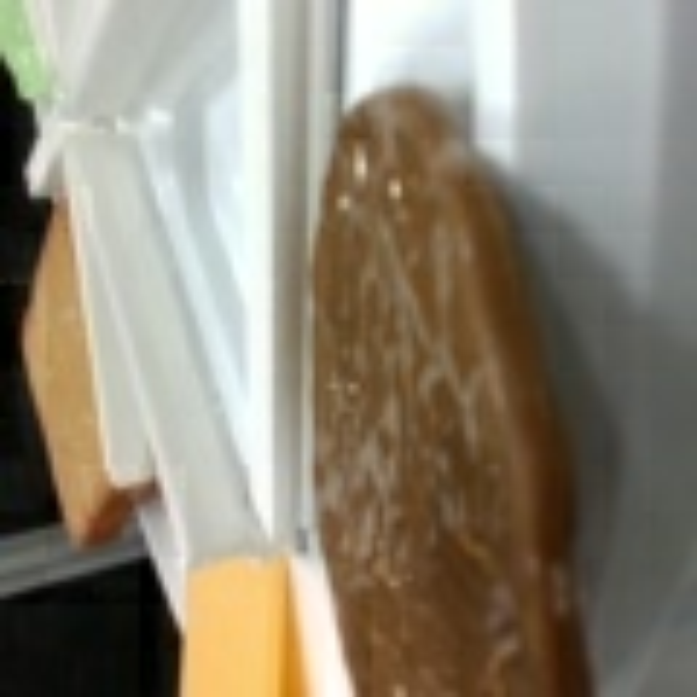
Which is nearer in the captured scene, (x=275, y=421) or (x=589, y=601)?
(x=589, y=601)

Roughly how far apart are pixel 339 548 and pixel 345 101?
0.168 feet

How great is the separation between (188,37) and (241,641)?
107 mm

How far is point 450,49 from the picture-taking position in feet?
0.25

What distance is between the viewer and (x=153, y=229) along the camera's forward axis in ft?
0.51

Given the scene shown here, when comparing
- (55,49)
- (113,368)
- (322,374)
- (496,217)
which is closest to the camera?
(496,217)

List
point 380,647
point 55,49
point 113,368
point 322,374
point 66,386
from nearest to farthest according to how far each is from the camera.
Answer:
point 380,647, point 322,374, point 55,49, point 113,368, point 66,386

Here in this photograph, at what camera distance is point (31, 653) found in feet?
2.29

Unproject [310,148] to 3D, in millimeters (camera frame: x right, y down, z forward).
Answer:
(-8, -26, 101)

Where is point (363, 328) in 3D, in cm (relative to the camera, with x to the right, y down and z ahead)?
(-0.1, -0.5, 8.7)

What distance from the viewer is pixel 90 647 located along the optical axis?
705 millimetres

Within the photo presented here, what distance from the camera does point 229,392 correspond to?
0.467 ft

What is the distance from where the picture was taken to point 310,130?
10.0 centimetres

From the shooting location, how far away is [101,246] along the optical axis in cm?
15.2

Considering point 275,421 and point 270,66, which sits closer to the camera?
point 270,66

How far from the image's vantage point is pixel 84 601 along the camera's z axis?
27.33 inches

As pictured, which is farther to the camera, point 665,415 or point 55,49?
point 55,49

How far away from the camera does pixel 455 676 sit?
65 mm

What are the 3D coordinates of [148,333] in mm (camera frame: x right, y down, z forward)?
(-38, -7, 146)

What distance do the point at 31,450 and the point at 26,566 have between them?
0.16m

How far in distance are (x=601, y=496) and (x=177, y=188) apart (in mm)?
111

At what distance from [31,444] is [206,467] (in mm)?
590
